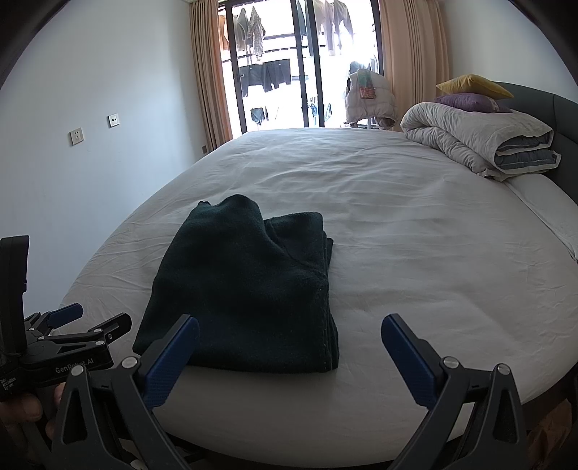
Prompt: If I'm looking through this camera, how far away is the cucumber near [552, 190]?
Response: I can't answer that: there isn't a cucumber in the photo.

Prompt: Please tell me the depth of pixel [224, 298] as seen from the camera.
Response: That's 24.4 centimeters.

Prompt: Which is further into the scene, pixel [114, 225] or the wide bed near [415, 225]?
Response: Pixel [114, 225], I'd say.

